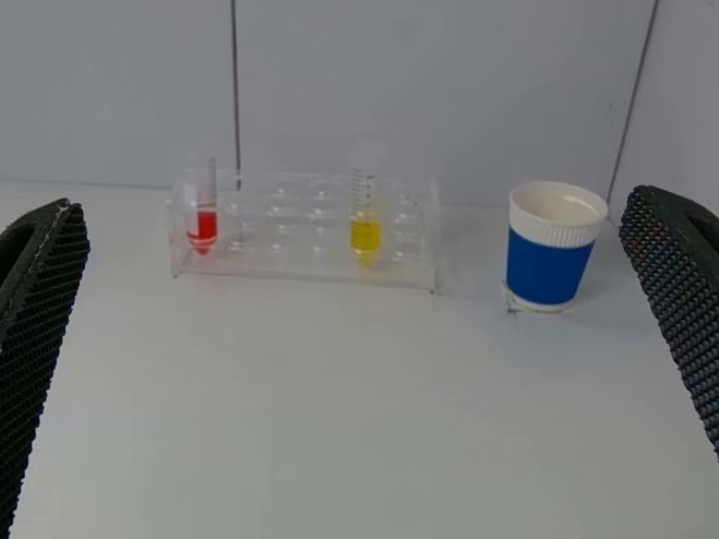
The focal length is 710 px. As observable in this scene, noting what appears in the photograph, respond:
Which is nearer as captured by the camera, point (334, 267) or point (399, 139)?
point (334, 267)

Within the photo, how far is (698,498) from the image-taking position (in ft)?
1.493

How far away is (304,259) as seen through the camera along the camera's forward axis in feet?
2.155

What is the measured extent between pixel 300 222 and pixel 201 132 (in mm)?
151

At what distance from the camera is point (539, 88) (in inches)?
28.02

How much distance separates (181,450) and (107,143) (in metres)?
0.425

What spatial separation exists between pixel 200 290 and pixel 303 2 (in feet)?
0.964

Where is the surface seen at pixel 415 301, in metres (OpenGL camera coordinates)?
(0.046, -0.027, -0.616)

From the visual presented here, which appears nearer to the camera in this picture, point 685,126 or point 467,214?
point 685,126

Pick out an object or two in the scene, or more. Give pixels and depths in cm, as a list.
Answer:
- yellow tube [367, 226]: 60.8 cm
- red tube [201, 220]: 61.6 cm

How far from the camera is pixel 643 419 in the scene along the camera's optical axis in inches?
20.08

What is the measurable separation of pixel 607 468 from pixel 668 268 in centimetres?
39.3

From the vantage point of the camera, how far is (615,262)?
0.690m

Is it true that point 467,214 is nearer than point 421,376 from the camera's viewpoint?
No

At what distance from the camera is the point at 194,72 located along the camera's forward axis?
71.0 cm

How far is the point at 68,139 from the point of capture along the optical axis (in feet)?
2.475

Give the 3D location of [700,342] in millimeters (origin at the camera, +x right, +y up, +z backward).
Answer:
(48, -10, -105)

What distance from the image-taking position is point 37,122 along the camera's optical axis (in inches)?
29.28
